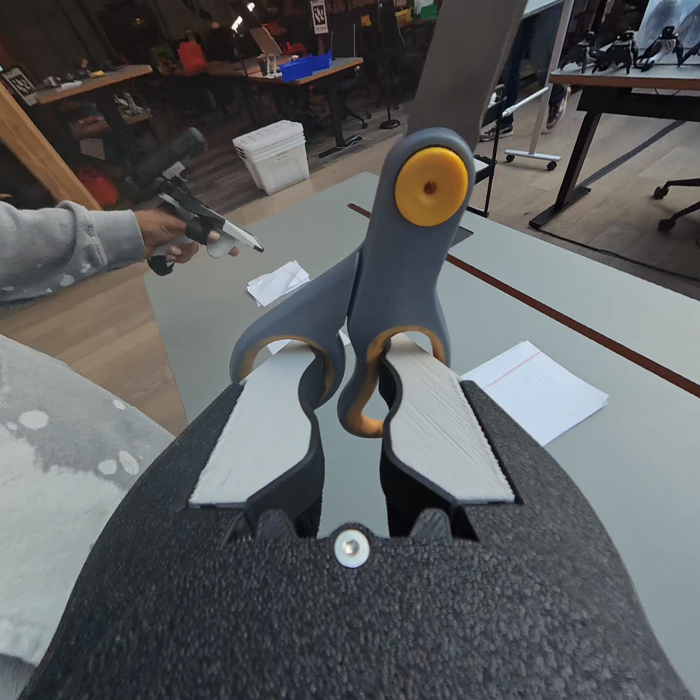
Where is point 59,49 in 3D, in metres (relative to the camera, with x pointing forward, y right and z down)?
(3.975, -3.683, -3.812)

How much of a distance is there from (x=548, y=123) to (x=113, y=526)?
3993mm

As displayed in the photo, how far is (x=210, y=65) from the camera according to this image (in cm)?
443.8

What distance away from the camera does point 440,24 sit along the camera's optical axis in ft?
0.322

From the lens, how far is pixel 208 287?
751mm

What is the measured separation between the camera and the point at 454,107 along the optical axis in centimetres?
8.5

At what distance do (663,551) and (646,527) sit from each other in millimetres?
21

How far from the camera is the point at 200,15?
172.18 inches

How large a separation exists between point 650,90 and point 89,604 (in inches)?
84.84

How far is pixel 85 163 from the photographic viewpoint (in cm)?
377.9

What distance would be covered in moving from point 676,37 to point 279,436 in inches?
80.19

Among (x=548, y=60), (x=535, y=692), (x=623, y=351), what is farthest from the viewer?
(x=548, y=60)

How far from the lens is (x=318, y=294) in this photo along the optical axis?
102mm

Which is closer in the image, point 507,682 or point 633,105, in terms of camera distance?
point 507,682

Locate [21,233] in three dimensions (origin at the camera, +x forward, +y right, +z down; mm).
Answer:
(357, -374, -133)

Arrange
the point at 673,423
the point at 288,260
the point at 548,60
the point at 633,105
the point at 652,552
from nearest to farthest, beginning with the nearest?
1. the point at 652,552
2. the point at 673,423
3. the point at 288,260
4. the point at 633,105
5. the point at 548,60

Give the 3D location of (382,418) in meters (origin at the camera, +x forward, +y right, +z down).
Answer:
(0.445, 0.047, 0.100)

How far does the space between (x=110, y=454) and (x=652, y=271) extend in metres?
2.162

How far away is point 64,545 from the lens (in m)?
0.168

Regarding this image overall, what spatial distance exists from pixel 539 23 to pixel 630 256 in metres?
2.846

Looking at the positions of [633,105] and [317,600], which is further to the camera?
[633,105]

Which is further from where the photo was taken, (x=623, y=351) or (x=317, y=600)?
(x=623, y=351)

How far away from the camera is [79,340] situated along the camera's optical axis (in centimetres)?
200.4
